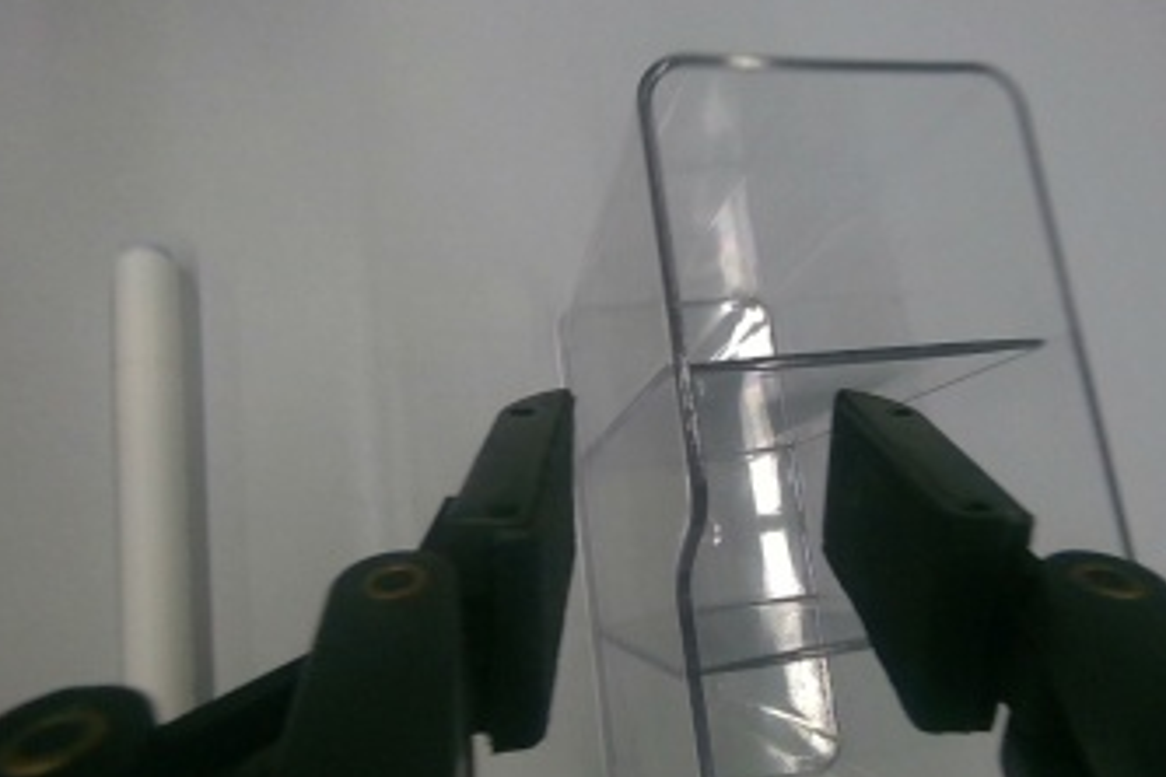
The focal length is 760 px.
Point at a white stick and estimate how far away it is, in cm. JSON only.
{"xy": [152, 477], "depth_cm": 16.4}
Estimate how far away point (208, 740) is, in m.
0.057
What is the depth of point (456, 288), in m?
0.201
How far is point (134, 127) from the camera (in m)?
0.191
